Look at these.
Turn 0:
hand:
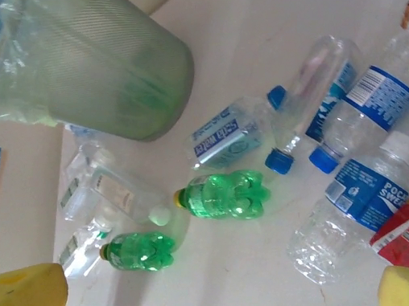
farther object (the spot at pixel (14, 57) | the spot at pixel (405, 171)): The spot at pixel (14, 57)
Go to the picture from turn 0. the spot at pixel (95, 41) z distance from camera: 0.418 metres
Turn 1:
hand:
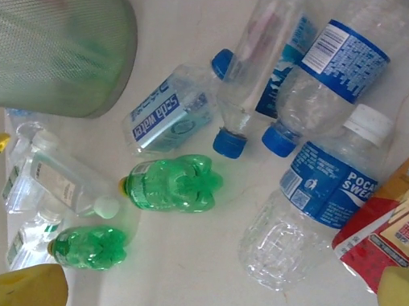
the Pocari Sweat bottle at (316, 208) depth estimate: 0.224 metres
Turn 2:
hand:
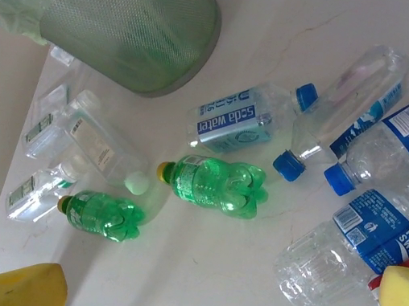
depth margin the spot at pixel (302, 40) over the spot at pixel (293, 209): 0.070 metres
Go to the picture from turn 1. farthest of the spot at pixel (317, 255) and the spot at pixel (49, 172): The spot at pixel (49, 172)
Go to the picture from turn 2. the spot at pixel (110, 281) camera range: 0.457 metres
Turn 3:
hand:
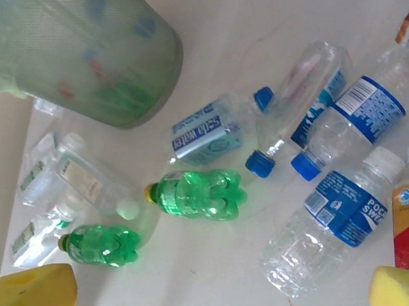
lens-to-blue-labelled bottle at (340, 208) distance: 0.266 metres
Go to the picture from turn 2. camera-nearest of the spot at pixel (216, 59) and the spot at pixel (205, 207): The spot at pixel (205, 207)
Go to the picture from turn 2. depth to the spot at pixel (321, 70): 0.389 metres
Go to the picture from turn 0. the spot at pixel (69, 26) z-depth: 0.386 metres
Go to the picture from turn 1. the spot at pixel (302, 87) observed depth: 0.249 metres
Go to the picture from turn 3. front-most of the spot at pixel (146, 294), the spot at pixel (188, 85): The spot at pixel (146, 294)
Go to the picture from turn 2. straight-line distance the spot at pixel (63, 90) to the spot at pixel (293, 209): 0.567 metres
